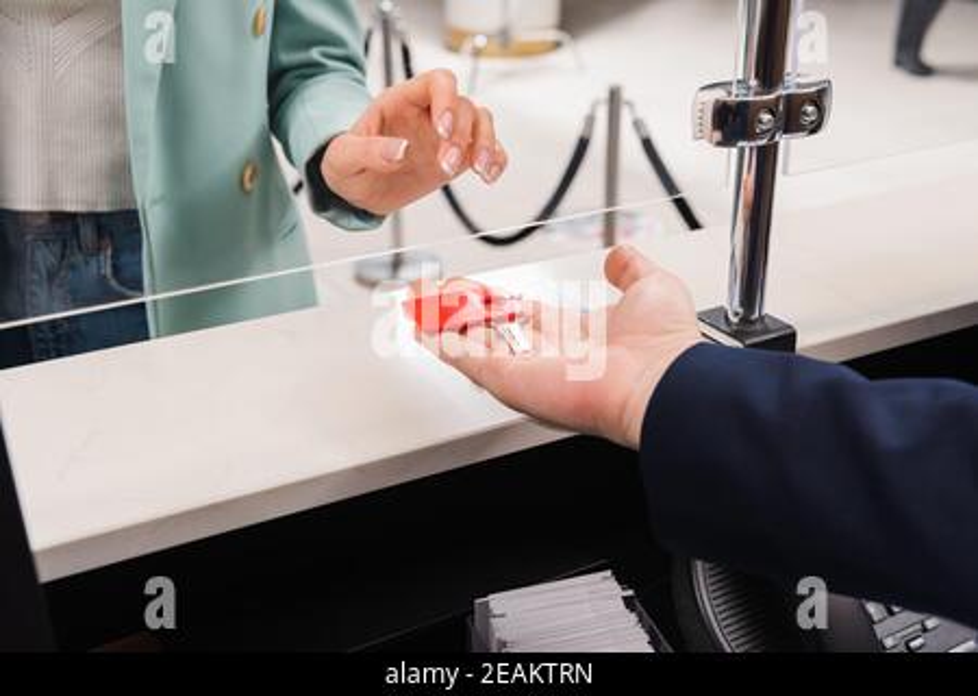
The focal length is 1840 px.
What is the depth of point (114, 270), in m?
1.695
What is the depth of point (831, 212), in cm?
167.4
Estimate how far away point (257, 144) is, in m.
1.728
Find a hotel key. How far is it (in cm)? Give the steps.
Location: (470, 312)
Endpoints: (407, 301), (522, 322)
Apparent size = √((522 - 407)² + (322 - 301)²) = 117 px
Actual size ≈ 8.5 cm
Depth = focal length · actual size / apparent size = 1840 · 8.5 / 117 = 133.7 cm
